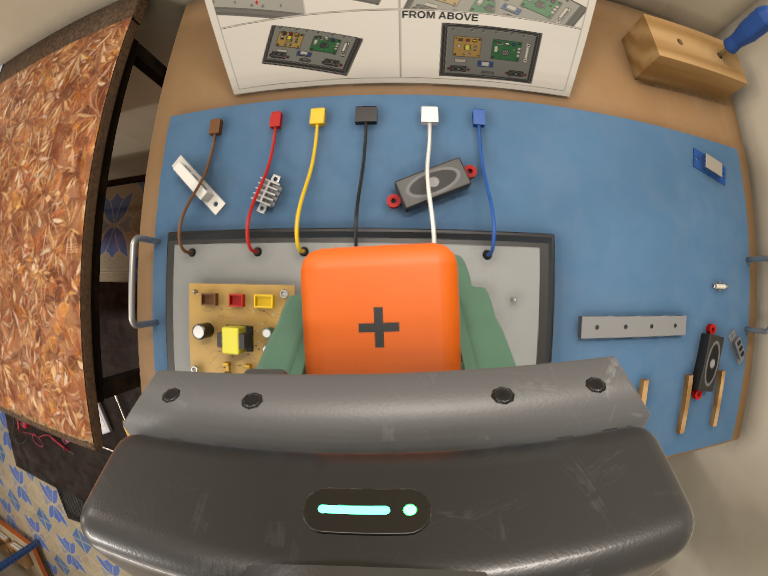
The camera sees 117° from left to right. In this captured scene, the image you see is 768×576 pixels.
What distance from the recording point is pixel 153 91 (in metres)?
0.687

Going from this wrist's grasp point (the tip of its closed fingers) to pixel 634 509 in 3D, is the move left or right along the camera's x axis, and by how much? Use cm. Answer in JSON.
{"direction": "right", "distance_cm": 3.7}

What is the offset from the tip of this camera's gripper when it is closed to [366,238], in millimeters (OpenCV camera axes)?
(-19, -43, 200)

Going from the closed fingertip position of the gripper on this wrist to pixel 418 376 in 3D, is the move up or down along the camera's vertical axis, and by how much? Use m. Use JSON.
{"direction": "down", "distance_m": 0.023}

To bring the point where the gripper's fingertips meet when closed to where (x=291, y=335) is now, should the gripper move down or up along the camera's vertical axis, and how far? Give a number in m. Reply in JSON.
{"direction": "down", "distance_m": 0.019}

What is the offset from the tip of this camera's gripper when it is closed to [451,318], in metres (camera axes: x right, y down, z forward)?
(0.015, 0.012, -0.071)

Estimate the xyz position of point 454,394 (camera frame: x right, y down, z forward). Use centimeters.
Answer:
(1.4, 2.1, 7.1)

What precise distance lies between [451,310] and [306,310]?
3.7cm

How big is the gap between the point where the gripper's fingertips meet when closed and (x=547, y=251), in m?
0.252

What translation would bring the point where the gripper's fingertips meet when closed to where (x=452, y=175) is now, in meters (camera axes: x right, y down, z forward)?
(0.068, -0.110, 0.204)

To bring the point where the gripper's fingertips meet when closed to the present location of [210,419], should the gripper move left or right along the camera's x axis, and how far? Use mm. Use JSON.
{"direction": "left", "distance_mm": 37}

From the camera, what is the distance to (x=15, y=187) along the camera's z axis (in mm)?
376

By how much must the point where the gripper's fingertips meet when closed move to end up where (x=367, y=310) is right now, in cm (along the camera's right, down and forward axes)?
(-0.6, 1.0, -7.1)

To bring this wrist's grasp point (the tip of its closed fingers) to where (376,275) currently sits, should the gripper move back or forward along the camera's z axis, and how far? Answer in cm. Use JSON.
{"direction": "back", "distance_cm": 7.1}

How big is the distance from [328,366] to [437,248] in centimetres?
4.1

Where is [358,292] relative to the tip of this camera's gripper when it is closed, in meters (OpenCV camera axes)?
(-0.008, 0.006, -0.070)

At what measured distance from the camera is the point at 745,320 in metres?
0.363

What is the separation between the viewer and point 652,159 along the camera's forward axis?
37.3 centimetres

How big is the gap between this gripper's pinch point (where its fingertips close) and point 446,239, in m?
0.208

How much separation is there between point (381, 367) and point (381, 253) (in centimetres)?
2.9
